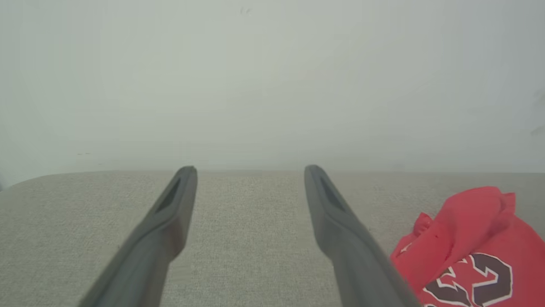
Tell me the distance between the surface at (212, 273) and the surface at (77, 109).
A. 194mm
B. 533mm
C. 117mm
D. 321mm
B

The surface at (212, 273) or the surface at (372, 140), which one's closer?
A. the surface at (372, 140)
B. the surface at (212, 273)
B

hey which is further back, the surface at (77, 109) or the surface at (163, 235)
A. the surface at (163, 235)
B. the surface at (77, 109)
B

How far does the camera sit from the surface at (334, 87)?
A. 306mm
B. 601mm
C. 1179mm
B

